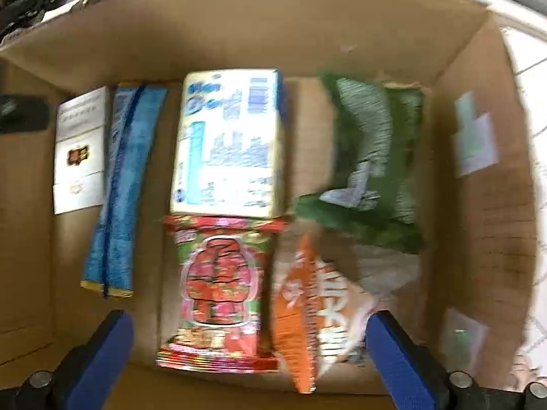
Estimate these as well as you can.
<question>Dragging the green bag at pixel x=373, y=167 to the left in the image: away from the centre or toward the centre?</question>
<answer>Toward the centre</answer>
<question>A scan reads the image's pixels row by row starting from the bottom. Which does it reach first, the yellow-blue pack or the red flowered packet at pixel x=221, y=294?</question>
<answer>The red flowered packet</answer>
<question>If the image were spun half a turn in its own plane, would the red emblem lie to the right or left of the yellow-blue pack?</question>
<answer>Right</answer>
<question>A scan reads the image's pixels row by row starting from the bottom. Which does it reach first, the red emblem or the red flowered packet at pixel x=221, y=294?</question>
<answer>The red flowered packet</answer>
<question>Swinging the camera right or left would put the red emblem farther from the centre of view. Which is it?</question>
<answer>Right</answer>
<question>Viewed from the camera, which direction does the red flowered packet at pixel x=221, y=294 move if it trades places with the blue packet at pixel x=124, y=188: right or left?</question>
<answer>Left</answer>
